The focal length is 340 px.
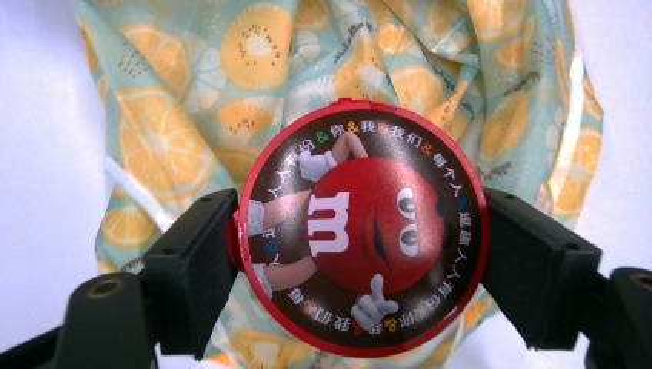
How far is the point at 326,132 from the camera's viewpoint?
0.083 metres

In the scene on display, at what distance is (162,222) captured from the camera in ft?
0.478

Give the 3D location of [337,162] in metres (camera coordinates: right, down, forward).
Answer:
(0.003, -0.005, 0.083)

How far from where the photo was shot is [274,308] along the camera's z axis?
8.1cm

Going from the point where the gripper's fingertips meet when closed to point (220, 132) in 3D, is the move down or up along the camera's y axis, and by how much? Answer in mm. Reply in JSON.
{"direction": "up", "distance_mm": 35}

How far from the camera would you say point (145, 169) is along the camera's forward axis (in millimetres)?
147

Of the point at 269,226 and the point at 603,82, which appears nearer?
the point at 269,226

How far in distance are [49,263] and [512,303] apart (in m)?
0.217

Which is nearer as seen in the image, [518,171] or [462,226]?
[462,226]

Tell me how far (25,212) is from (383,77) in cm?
21.0

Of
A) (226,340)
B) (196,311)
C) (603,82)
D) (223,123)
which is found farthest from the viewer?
(603,82)

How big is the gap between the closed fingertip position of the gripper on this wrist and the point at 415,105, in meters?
0.123

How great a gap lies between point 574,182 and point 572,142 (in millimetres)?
23

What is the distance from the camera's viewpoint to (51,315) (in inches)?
6.89

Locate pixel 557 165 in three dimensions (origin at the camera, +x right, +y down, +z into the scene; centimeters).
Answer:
(13.4, -1.1, 19.1)

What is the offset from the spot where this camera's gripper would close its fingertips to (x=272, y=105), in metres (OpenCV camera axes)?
(-0.038, -0.050, 0.073)

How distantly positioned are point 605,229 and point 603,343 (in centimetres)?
22.4

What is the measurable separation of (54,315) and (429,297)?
0.646 ft

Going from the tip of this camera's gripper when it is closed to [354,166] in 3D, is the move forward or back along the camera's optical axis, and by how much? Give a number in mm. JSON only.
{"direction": "back", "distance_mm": 29}

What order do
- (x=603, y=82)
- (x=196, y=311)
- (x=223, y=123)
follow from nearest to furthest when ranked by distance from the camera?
(x=196, y=311) < (x=223, y=123) < (x=603, y=82)

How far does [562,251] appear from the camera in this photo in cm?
6.4

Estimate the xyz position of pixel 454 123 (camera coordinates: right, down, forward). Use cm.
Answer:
(8.1, -3.8, 21.0)

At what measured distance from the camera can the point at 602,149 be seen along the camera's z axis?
0.788 ft

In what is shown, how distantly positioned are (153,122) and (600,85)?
0.301m

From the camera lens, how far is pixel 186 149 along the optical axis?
149mm

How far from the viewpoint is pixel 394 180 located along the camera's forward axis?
84mm
